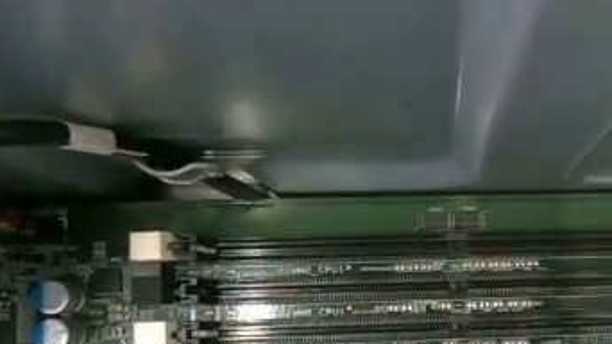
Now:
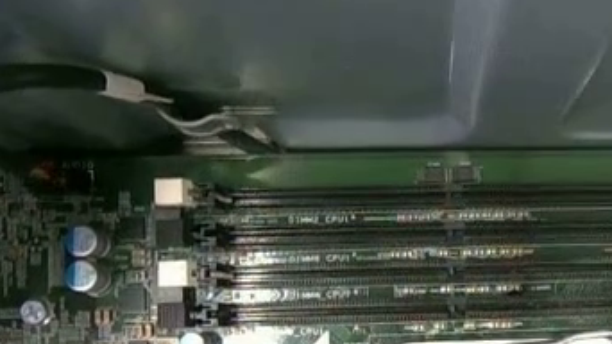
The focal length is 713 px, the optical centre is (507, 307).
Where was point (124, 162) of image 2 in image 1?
[99, 208]
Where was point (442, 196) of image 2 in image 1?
[444, 245]
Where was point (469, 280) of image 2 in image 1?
[474, 335]
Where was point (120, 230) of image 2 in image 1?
[95, 282]
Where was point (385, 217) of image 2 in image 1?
[383, 268]
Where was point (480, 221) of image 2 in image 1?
[486, 271]
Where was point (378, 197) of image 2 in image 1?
[375, 246]
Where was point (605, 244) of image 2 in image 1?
out of view
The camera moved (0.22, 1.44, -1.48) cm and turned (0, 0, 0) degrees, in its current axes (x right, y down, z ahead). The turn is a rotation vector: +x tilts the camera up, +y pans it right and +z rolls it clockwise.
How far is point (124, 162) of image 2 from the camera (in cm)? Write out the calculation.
In image 1: (99, 208)
Lens distortion: small
With the camera's turn undone = (99, 208) rotated by (0, 0, 0) degrees = (99, 208)
Shift in y = 208 − 162 = 46 px
Pixels from centre = 208 − 307 = -99 px
Depth = (focal length × move down − pixels from centre × move ahead) / shift = (713 × 1.44 − (-99) × (-1.48)) / 46 = (1026.72 − 146.52) / 46 = 880.2 / 46 = 19.1 cm
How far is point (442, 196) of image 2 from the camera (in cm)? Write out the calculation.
In image 1: (444, 245)
Lens distortion: small
With the camera's turn undone = (444, 245) rotated by (0, 0, 0) degrees = (444, 245)
Shift in y = 245 − 196 = 49 px
Pixels from centre = 245 − 307 = -62 px
Depth = (focal length × move down − pixels from centre × move ahead) / shift = (713 × 1.44 − (-62) × (-1.48)) / 49 = (1026.72 − 91.76) / 49 = 934.96 / 49 = 19.1 cm
